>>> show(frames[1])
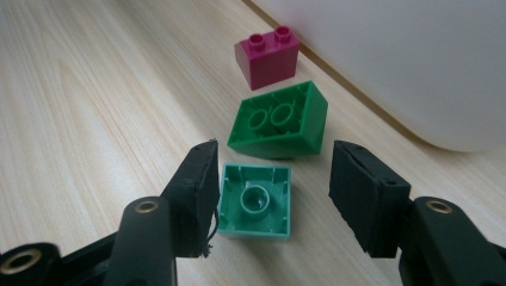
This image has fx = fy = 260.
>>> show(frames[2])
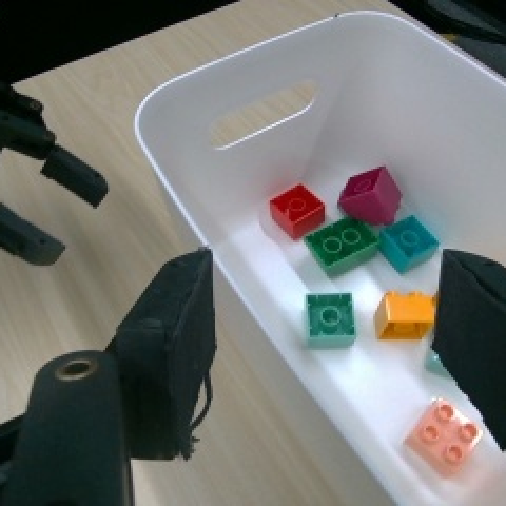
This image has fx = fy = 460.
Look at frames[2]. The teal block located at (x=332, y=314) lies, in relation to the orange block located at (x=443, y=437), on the left side of it in the image.
